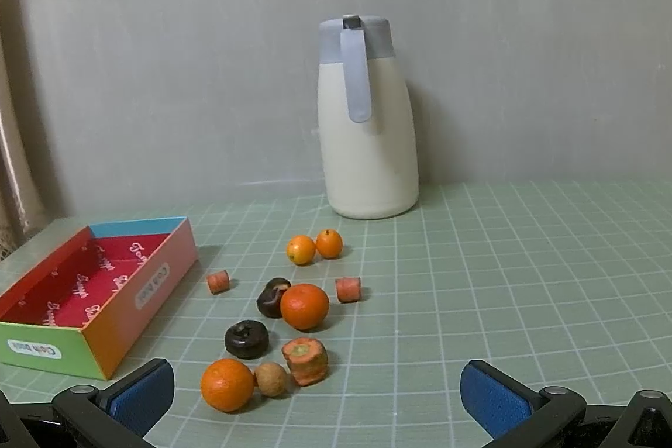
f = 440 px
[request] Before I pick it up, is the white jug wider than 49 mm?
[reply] Yes.
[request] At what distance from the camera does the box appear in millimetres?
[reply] About 455 mm from the camera.
